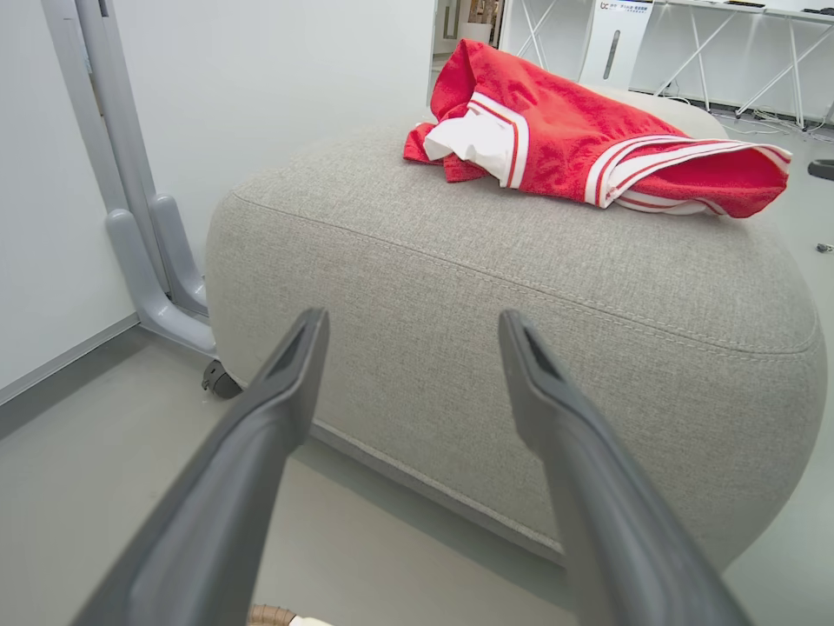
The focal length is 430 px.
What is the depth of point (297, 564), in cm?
42.7
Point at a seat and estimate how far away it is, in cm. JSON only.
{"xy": [522, 288], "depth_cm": 29.5}
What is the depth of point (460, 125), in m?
0.366
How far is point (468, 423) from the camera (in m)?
0.328
